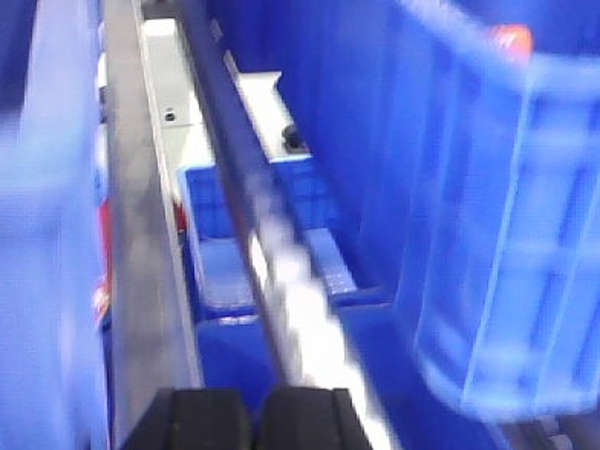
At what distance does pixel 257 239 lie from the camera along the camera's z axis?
455mm

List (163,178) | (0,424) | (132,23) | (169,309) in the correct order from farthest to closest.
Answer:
(132,23), (163,178), (169,309), (0,424)

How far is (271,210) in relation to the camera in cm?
47.6

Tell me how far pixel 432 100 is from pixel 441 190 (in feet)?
0.13

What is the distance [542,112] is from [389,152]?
130 millimetres

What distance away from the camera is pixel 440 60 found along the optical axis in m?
0.32

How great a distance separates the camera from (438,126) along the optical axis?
0.33 m

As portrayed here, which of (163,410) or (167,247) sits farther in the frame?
(167,247)

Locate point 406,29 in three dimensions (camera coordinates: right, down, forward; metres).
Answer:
(0.048, -0.089, 0.352)

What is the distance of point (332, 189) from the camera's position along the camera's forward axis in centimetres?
53.9

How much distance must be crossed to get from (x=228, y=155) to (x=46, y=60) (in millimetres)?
333

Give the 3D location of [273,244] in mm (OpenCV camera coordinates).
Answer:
(-16, 11, 448)

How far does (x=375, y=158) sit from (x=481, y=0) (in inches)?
13.59

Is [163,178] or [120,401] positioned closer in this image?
[120,401]

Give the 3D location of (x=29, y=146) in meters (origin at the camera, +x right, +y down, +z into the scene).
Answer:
(-0.066, -0.019, 0.180)

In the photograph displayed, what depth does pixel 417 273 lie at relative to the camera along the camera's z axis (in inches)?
14.86

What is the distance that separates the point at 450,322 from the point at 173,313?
126mm

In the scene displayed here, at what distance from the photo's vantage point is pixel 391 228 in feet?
1.34

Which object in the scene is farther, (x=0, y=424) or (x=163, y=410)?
(x=0, y=424)

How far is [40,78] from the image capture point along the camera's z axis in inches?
7.99

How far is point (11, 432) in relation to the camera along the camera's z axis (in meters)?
0.24

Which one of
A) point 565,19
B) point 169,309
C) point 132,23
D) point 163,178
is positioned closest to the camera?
point 169,309

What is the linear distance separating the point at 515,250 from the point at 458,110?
0.06m
